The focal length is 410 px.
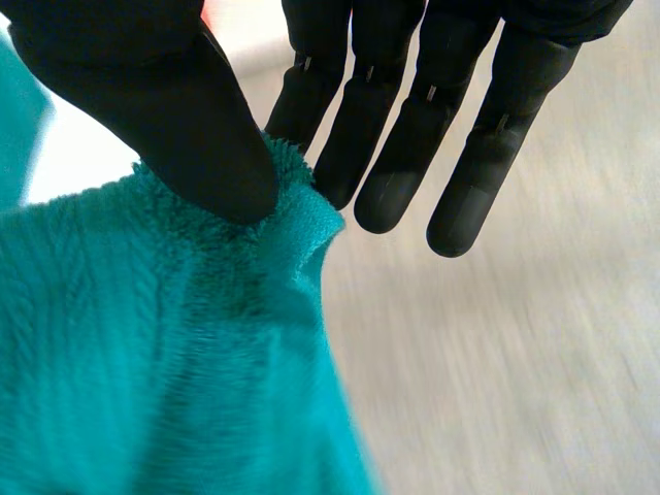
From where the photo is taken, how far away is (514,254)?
57.7 cm

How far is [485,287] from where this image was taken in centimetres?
56.8

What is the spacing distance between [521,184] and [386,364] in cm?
34.0

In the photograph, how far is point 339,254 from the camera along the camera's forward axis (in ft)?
2.08

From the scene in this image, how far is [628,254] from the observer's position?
544 mm

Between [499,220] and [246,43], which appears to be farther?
[246,43]

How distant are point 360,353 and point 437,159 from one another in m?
0.33

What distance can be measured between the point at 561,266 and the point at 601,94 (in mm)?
308

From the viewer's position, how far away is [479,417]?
507 mm

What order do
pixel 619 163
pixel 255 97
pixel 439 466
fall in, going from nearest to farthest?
pixel 439 466 → pixel 619 163 → pixel 255 97

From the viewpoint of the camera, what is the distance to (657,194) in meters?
0.57

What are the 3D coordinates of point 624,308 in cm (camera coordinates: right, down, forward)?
(38.4, 8.4, 51.9)

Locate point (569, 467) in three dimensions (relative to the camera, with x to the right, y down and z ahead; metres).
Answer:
(0.282, 0.260, 0.467)

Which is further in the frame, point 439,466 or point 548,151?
point 548,151

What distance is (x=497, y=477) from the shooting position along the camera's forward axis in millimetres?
478

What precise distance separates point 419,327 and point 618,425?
0.25 metres

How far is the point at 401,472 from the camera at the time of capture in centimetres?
50.1
